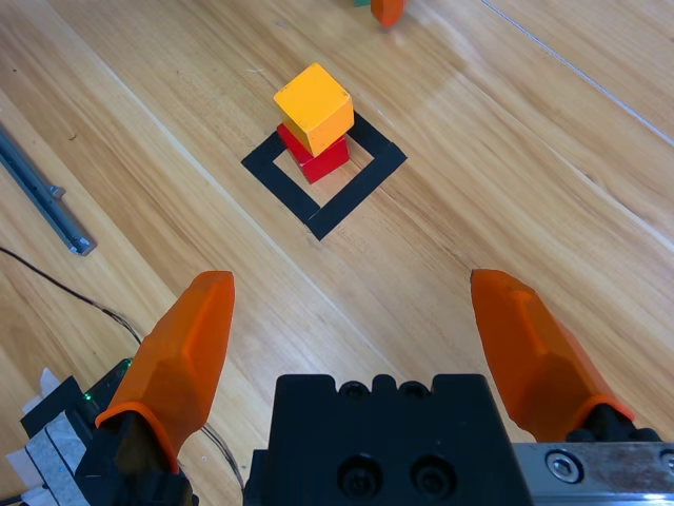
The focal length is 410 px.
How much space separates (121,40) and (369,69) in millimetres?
246

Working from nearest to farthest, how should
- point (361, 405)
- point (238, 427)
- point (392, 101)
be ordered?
1. point (361, 405)
2. point (238, 427)
3. point (392, 101)

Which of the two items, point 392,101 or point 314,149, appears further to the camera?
point 392,101

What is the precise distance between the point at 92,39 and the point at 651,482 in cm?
51.4

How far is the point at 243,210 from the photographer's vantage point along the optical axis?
35.4 cm

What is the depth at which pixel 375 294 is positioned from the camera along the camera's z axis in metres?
0.330

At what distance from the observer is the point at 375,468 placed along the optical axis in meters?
0.068

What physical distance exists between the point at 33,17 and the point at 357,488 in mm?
546

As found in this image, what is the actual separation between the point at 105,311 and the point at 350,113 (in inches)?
10.27

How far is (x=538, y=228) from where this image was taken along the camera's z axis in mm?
326

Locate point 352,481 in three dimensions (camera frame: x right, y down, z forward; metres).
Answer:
(0.003, 0.036, 0.068)

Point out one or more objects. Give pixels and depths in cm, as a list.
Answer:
- black tape rectangle (363, 182): 34.8 cm
- red cube (317, 160): 32.1 cm
- grey metal bar (41, 190): 36.2 cm
- yellow cube (314, 105): 27.7 cm

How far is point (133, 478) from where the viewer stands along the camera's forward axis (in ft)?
0.258

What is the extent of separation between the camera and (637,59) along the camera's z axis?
0.341 metres

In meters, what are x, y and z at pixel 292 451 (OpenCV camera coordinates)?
(-0.008, 0.032, 0.069)

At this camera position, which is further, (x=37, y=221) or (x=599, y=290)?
(x=37, y=221)

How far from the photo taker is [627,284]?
1.023 ft

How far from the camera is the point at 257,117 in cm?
36.9
